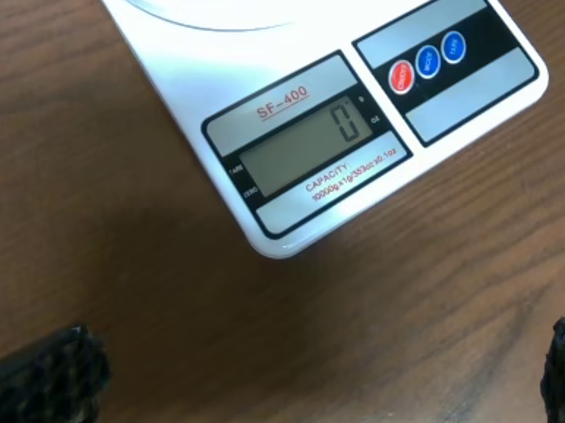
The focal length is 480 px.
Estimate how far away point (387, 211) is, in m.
0.200
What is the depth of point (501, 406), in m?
0.177
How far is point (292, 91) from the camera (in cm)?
19.4
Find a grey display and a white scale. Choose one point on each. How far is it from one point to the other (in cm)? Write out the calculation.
Grey display: at (327, 132), depth ~ 19.2 cm
White scale: at (335, 73), depth ~ 19.9 cm
Gap in the image plane ~ 2.6 cm
Depth gap = 19.9 - 19.2 = 0.7 cm
Distance = sqrt(gap in the image plane**2 + depth gap**2) = sqrt(2.6**2 + 0.7**2) = 2.7 cm
